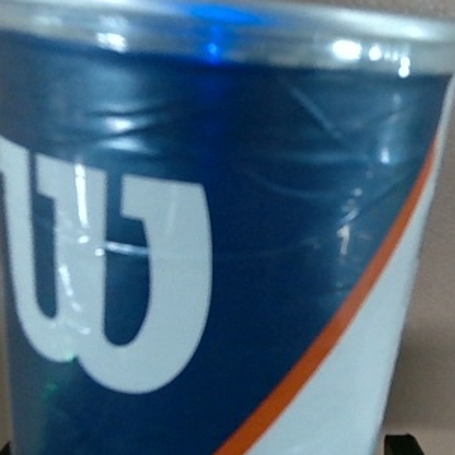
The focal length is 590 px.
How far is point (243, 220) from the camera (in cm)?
8.9
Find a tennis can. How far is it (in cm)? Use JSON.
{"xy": [220, 294], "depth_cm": 9.1}
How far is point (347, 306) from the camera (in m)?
0.10
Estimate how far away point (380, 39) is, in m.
0.09
